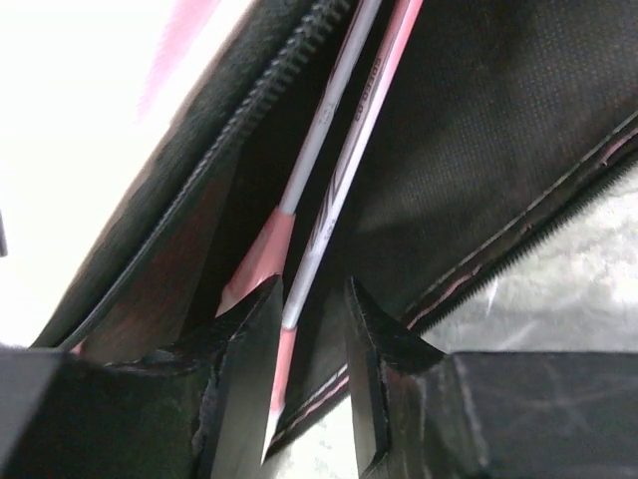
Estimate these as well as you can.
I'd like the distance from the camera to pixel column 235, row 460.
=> 7.9 cm
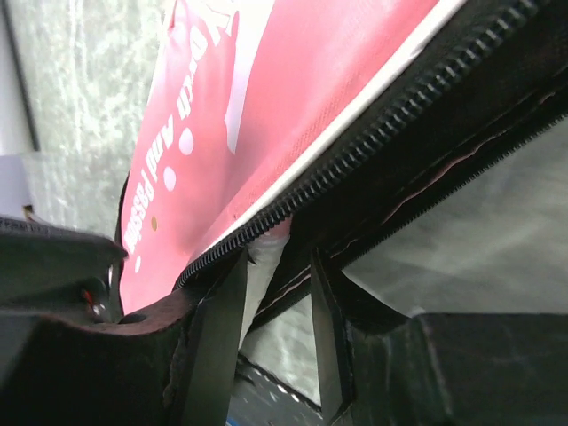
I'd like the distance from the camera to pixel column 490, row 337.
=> 3.2 cm
